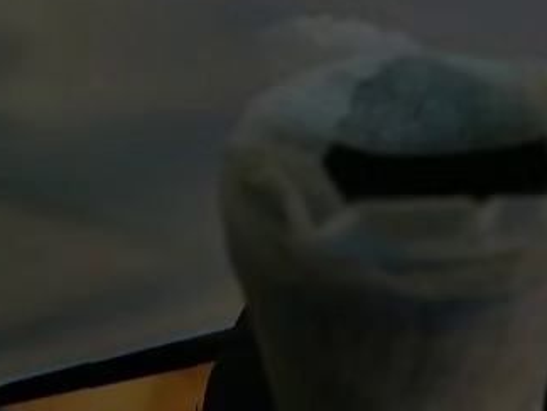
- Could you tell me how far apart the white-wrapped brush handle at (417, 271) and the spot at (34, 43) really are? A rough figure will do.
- They're about 8 inches apart.
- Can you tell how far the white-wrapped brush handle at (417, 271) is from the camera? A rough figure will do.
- Maybe 3 inches.
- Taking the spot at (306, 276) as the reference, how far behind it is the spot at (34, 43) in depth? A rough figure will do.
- By about 7 inches.
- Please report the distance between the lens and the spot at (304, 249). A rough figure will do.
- Somewhere near 3 inches.
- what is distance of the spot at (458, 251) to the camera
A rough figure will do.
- The spot at (458, 251) sits about 3 inches away.
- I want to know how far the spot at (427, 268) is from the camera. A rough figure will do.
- Its depth is about 3 inches.
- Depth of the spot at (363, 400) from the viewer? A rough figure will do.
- Depth: 3 inches.
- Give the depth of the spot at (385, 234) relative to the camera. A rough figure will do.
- Estimated at 3 inches.
